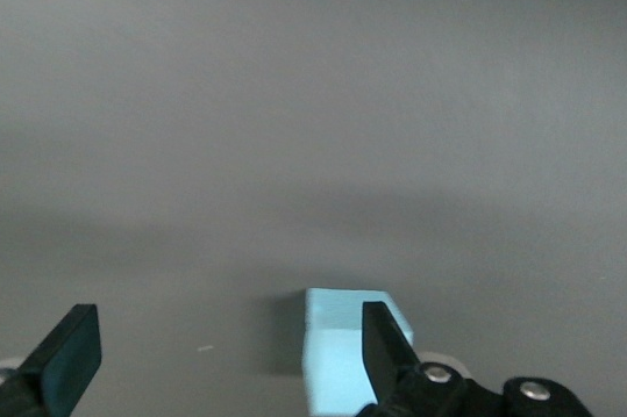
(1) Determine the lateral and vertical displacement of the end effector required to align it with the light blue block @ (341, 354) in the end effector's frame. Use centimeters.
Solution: Right 6.2 centimeters, down 7.2 centimeters
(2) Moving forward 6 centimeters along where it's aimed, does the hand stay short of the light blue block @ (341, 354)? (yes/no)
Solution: Yes
